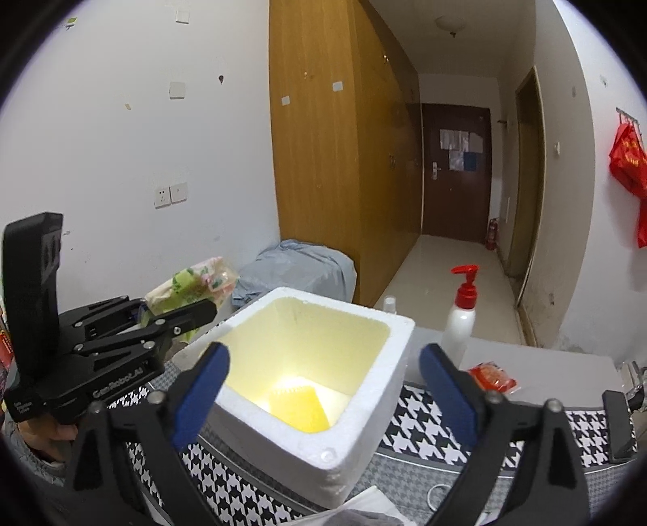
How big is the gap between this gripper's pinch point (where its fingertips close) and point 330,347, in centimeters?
17.4

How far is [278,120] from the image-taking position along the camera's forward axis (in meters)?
1.340

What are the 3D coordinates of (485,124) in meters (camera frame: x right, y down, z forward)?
(2.252, -2.105, 2.435)

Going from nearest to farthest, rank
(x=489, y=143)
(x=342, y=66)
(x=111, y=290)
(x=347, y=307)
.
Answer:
(x=347, y=307)
(x=111, y=290)
(x=342, y=66)
(x=489, y=143)

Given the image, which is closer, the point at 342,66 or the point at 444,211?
the point at 342,66

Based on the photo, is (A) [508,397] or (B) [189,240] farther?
(B) [189,240]

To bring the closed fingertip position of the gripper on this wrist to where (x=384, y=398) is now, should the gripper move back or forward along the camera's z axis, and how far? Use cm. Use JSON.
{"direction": "forward", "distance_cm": 4.5}

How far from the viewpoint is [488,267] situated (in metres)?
2.425

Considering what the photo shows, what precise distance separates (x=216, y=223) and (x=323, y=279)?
2.124ft

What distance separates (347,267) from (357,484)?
49.15 inches

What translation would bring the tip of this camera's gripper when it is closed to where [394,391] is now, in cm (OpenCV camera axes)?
(7.0, 7.9, 9.3)

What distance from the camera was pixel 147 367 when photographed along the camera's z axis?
0.104 m

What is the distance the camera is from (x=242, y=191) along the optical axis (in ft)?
4.338

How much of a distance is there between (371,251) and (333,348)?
4.611 feet

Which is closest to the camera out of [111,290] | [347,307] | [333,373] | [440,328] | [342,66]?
[347,307]

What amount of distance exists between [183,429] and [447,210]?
12.655ft

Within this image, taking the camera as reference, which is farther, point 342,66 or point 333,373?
point 342,66

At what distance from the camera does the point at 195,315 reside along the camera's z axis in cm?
15.7

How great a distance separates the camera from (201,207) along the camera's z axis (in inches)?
43.52

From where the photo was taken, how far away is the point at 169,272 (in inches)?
39.87

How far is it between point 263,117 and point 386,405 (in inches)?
64.04

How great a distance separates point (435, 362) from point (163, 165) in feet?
3.973

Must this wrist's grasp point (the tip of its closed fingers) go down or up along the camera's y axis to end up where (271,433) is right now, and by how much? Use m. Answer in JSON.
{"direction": "down", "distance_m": 0.065}

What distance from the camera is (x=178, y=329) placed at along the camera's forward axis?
0.140 m

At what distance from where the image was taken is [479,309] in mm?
1736

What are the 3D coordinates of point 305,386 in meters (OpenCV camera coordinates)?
(-0.026, 0.150, 0.311)

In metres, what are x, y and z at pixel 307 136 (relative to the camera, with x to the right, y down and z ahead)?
(-0.097, -0.818, 1.303)
